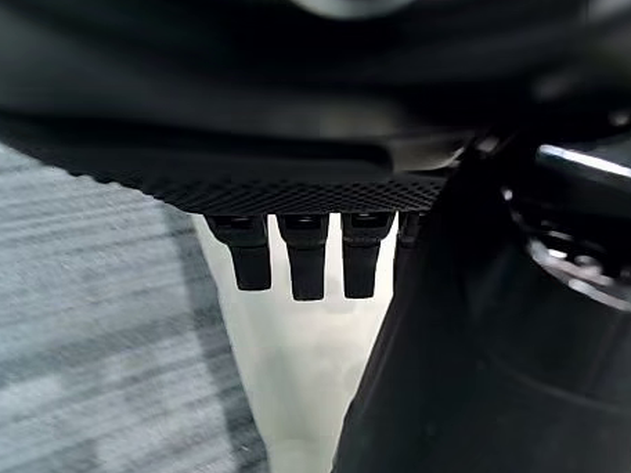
<question>Which object lies further away from the lens, pixel <381, 332> or pixel <217, 347>?</question>
<answer>Pixel <217, 347>.</answer>
<question>How far does the camera sit from pixel <289, 220>? No need to be exact.</question>
<answer>12cm.</answer>
<question>distance camera pixel <183, 76>
No need to be exact.</question>
<answer>5cm.</answer>
<question>If I drew a straight line from pixel <604, 332> to pixel <627, 472>, how long would it be? No need to be exact.</question>
<answer>3cm.</answer>
